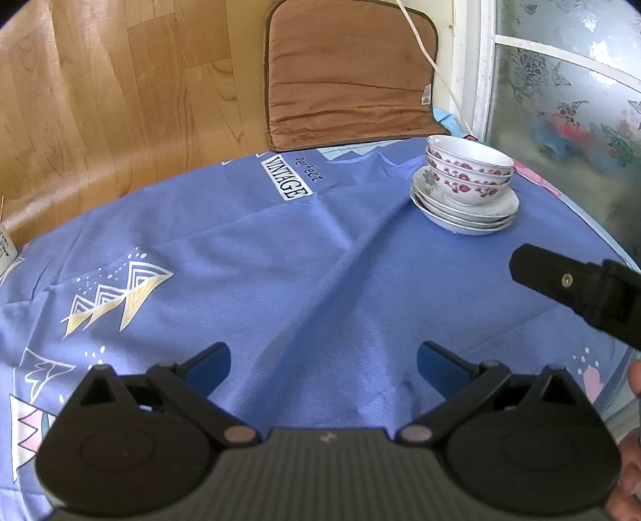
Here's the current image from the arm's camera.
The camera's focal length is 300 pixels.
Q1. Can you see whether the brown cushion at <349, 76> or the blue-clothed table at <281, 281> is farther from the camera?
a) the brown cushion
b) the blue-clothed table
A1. a

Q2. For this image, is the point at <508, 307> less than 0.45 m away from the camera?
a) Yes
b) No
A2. a

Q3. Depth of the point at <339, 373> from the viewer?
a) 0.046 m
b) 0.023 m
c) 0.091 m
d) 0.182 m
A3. d

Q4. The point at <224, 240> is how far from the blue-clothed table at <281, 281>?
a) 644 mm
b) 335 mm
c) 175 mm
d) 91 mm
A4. d

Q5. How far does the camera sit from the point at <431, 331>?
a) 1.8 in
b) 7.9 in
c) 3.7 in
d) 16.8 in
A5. b

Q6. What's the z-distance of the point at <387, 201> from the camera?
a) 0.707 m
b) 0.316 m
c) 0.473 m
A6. b

